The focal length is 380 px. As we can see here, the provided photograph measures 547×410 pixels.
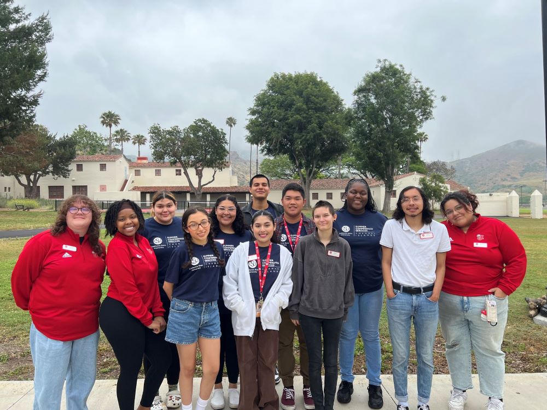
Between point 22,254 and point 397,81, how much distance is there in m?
37.7

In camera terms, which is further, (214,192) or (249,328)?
(214,192)

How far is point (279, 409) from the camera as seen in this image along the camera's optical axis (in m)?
3.30

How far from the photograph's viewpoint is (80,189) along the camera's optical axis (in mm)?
45750

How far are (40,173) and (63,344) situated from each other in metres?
49.0

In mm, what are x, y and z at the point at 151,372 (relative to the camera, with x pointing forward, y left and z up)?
(3062, 986, -1359)

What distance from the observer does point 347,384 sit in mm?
3559

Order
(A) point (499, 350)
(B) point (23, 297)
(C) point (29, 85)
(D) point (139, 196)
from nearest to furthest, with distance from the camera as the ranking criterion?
(B) point (23, 297), (A) point (499, 350), (C) point (29, 85), (D) point (139, 196)

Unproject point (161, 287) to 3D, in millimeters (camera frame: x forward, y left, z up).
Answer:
(3344, 990, -733)

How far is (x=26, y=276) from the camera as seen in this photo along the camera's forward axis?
8.64 ft

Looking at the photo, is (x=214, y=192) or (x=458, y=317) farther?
(x=214, y=192)

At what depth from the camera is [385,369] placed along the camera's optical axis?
425 cm

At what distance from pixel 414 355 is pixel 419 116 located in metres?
35.6

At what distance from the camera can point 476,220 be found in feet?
11.1

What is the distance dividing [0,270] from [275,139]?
1201 inches

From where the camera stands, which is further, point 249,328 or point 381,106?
point 381,106

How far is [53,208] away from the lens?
31.5m

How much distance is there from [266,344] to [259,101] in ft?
124

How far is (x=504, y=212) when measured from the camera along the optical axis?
40438 mm

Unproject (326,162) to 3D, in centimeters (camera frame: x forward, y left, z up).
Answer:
(4034, -563, 453)

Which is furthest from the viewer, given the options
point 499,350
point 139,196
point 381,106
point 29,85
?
point 139,196

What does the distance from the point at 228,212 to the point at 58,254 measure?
144cm

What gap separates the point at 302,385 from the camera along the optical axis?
12.4 feet
